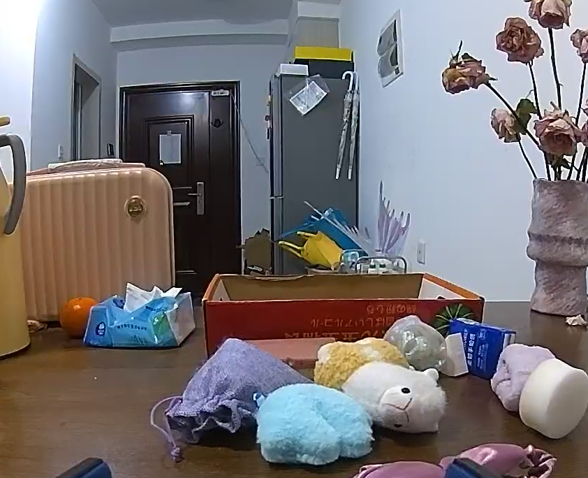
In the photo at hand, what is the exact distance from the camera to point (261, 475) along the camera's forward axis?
12.66 inches

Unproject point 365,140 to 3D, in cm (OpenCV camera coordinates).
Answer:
(44.3, -62.2, 322.4)

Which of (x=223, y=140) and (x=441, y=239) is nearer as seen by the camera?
(x=441, y=239)

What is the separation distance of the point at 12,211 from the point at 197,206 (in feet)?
14.875

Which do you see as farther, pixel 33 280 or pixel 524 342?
pixel 33 280

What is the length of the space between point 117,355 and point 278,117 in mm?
2912

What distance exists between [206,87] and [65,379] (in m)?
4.828

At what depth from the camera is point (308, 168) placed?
339.3 centimetres

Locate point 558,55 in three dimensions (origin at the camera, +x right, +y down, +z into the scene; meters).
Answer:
(0.667, -0.497, 1.165)

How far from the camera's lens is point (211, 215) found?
5.083m

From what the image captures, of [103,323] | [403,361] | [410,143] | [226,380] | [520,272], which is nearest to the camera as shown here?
[226,380]

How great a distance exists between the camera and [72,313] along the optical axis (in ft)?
2.224

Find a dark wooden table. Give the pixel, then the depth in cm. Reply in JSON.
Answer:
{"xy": [17, 427], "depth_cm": 38.0}

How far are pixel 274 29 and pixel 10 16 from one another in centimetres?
264.8

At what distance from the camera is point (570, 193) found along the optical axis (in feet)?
2.671

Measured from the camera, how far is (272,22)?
4719 mm

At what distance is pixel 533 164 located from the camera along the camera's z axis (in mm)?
1340

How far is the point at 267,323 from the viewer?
1.872 ft
